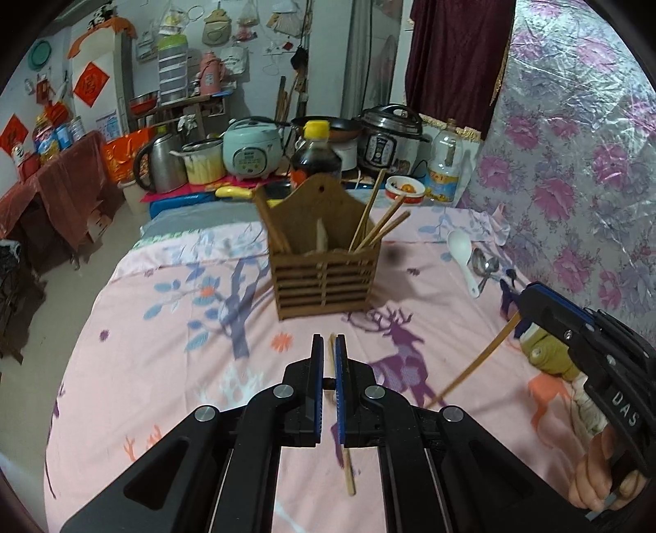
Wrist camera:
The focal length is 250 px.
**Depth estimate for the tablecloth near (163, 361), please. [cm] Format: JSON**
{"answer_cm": 29.4}

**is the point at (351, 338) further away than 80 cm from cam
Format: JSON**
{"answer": false}

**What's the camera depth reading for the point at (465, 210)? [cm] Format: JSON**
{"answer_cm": 65.4}

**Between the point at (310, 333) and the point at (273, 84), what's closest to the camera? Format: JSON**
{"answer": "point at (310, 333)"}

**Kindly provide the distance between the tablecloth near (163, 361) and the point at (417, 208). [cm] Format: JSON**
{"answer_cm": 67.4}

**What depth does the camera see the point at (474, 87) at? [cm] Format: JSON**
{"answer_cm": 46.7}

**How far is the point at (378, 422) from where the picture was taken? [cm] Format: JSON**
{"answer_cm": 7.0}

